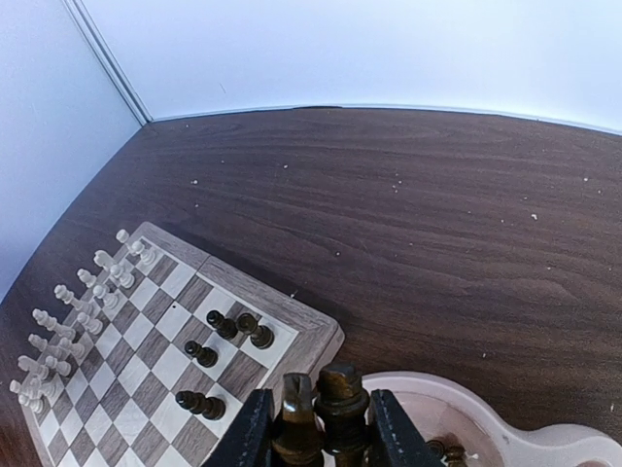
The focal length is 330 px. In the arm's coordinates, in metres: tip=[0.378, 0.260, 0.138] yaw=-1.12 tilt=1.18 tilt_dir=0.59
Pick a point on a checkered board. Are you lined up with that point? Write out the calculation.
Checkered board: pixel (113, 413)
Spot straight below the gripper: (321, 407)
Gap right in the picture ≈ -0.213 m
Gap up in the picture ≈ 0.009 m
Picture right, in the arm's axes = (cos(yaw), sin(yaw)) = (cos(-1.12), sin(-1.12)) = (0.436, -0.900)
Picture up, in the arm's axes = (-sin(yaw), cos(yaw)) = (0.900, 0.436)
Move = gap right × picture right + gap up × picture up = -0.213 × (0.436, -0.900) + 0.009 × (0.900, 0.436) = (-0.085, 0.196) m
Goal = tip + move = (0.378, 0.260) + (-0.085, 0.196) = (0.293, 0.456) m
Distance to move = √((-0.085)² + 0.196²) = 0.214 m
Lined up (within 0.02 m)? 0.214 ≥ 0.02, so no
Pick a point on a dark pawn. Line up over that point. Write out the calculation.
Dark pawn: pixel (206, 357)
Spot straight below the gripper: (321, 407)
Gap right in the picture ≈ -0.114 m
Gap up in the picture ≈ 0.058 m
Picture right, in the arm's axes = (cos(yaw), sin(yaw)) = (cos(-1.12), sin(-1.12)) = (0.436, -0.900)
Picture up, in the arm's axes = (-sin(yaw), cos(yaw)) = (0.900, 0.436)
Move = gap right × picture right + gap up × picture up = -0.114 × (0.436, -0.900) + 0.058 × (0.900, 0.436) = (0.002, 0.128) m
Goal = tip + move = (0.378, 0.260) + (0.002, 0.128) = (0.380, 0.388) m
Distance to move = √(0.002² + 0.128²) = 0.128 m
Lined up before moving (within 0.02 m)? 0.128 ≥ 0.02, so no
